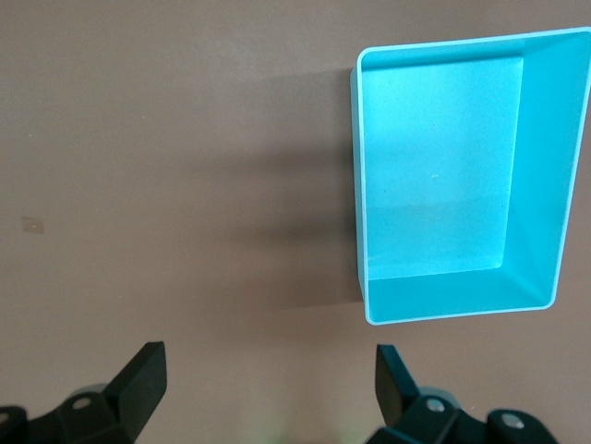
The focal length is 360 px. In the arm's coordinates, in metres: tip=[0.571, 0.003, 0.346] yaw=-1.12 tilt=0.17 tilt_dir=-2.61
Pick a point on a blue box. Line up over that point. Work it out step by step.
Blue box: at (468, 125)
Spot straight below the gripper: (283, 195)
Offset right in the image ≈ 0.249 m
Offset up in the image ≈ 0.093 m
Image right, in the arm's axes = (cos(yaw), sin(yaw)) = (cos(-1.12), sin(-1.12)) = (0.436, -0.900)
Image up, in the arm's axes = (-sin(yaw), cos(yaw)) = (0.900, 0.436)
Move = offset right * image right + offset up * image up = 0.249 * (0.436, -0.900) + 0.093 * (0.900, 0.436) = (0.192, -0.184) m
Goal = tip + move = (0.571, 0.003) + (0.192, -0.184) = (0.763, -0.181) m
Distance to move = sqrt(0.192^2 + (-0.184)^2) = 0.266 m
Lined up to begin with (within 0.02 m)? 0.266 >= 0.02, so no
